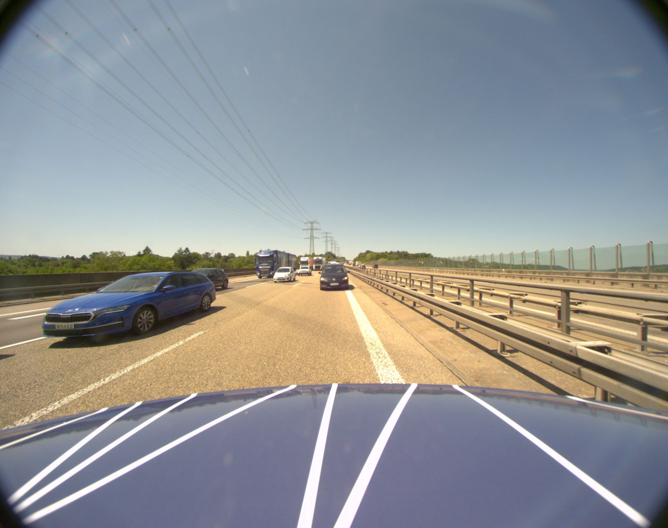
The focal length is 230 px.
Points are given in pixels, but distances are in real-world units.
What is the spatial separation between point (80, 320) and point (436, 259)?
58797 mm

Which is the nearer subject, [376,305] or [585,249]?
[376,305]

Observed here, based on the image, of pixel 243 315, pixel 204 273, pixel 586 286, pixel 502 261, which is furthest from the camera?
pixel 502 261

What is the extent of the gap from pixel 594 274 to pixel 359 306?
26.2 m

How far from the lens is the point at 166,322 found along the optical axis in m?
6.29

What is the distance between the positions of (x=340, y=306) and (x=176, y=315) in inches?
212

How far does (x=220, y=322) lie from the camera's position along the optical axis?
7.21 meters

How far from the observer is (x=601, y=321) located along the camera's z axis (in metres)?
4.00

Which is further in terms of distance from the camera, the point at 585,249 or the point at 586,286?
the point at 585,249

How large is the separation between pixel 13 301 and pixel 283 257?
2644 centimetres

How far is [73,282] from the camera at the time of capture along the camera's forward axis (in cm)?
1492

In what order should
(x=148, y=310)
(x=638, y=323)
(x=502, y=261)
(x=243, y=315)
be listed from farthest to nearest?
(x=502, y=261) → (x=243, y=315) → (x=148, y=310) → (x=638, y=323)

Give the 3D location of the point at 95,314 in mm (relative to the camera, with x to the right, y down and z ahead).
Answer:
(-4951, 982, 4853)

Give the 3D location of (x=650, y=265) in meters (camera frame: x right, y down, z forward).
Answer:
(23.97, -0.09, 17.84)

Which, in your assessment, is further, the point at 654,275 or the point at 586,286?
the point at 586,286

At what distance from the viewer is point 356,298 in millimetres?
11166

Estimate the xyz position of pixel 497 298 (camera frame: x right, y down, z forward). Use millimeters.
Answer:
(4580, 898, 6620)

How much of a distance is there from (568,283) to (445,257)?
1173 inches

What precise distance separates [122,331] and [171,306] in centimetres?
145

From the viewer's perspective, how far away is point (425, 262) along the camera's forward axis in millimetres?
63762

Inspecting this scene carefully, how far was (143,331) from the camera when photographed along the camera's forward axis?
5564 millimetres

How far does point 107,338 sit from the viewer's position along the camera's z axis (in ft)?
15.8

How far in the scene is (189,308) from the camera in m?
7.31
